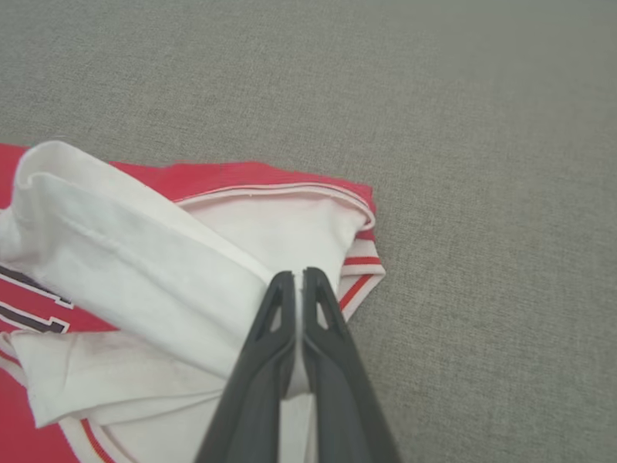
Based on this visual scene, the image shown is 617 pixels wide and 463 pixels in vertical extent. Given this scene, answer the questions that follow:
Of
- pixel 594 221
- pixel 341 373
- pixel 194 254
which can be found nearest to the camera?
pixel 341 373

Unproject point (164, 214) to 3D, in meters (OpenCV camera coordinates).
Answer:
(-0.042, -0.005, 0.111)

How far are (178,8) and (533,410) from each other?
0.329m

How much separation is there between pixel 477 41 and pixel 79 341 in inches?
11.43

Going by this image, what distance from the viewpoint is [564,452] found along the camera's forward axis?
145 mm

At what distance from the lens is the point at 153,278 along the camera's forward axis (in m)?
0.110

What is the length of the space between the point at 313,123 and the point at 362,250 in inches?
3.45

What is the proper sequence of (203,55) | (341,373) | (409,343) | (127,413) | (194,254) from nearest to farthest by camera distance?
(341,373) → (194,254) → (127,413) → (409,343) → (203,55)

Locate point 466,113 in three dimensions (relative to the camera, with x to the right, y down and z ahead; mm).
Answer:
(91, -68, 226)

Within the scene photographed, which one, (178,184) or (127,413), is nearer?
(127,413)

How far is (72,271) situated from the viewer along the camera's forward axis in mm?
118

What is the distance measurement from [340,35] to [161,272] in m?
0.222

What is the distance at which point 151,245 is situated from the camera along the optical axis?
107mm

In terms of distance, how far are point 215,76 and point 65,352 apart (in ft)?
0.585

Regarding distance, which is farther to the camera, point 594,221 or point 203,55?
point 203,55

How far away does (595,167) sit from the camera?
8.19 inches

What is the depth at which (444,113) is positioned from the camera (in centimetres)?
22.5

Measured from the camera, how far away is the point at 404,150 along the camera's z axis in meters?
0.210

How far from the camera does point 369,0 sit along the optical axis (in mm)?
289

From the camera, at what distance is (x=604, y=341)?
0.165 meters

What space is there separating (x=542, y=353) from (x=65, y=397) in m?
0.192

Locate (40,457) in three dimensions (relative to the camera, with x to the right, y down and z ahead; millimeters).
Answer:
(-109, 91, 144)

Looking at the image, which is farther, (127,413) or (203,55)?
(203,55)
